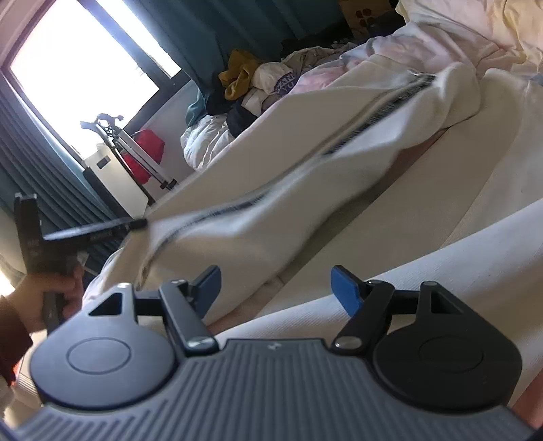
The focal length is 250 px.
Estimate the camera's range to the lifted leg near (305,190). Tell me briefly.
The camera is separated from the lifted leg near (305,190) by 21.9 centimetres.
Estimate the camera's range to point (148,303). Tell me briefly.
The camera is separated from point (148,303) by 8.3 centimetres.
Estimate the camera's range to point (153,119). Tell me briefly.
The camera is separated from point (153,119) by 136.6 centimetres.
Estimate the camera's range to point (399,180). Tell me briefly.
The camera is separated from point (399,180) by 21.4 centimetres.
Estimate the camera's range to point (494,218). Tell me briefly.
The camera is separated from point (494,218) by 13.8 centimetres.
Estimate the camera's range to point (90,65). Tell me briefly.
The camera is separated from point (90,65) by 117.7 centimetres.
